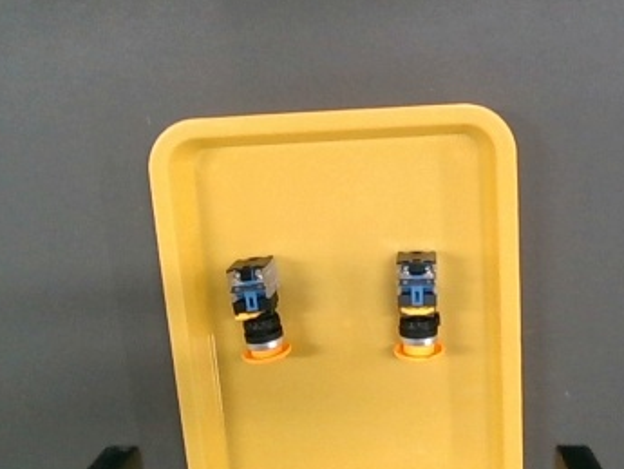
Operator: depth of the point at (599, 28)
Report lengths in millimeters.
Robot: 484 mm.
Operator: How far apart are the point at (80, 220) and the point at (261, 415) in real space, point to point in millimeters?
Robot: 214 mm.
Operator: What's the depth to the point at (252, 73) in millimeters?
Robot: 527 mm.
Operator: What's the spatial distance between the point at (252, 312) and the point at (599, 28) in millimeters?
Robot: 327 mm.
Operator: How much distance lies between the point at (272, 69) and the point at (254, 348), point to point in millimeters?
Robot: 209 mm.
